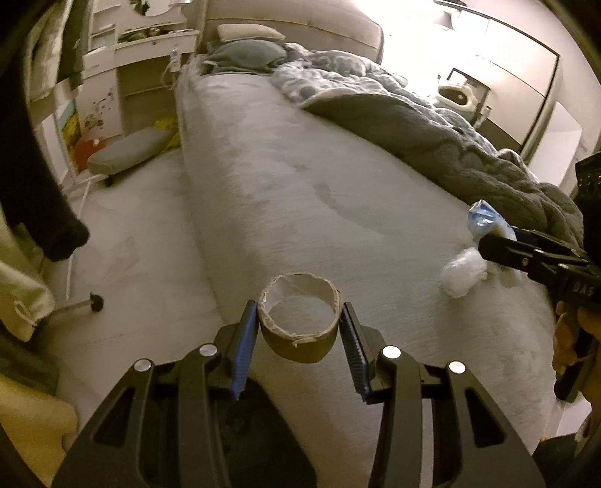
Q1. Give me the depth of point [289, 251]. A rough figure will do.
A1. around 21 cm

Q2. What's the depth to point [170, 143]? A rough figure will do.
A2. around 102 cm

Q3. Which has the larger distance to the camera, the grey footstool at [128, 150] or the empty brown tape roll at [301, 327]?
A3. the grey footstool

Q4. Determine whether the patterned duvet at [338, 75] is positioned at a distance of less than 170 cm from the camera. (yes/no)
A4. yes

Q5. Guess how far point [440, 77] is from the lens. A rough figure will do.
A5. around 136 cm

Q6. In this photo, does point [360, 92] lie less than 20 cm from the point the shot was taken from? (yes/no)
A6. no

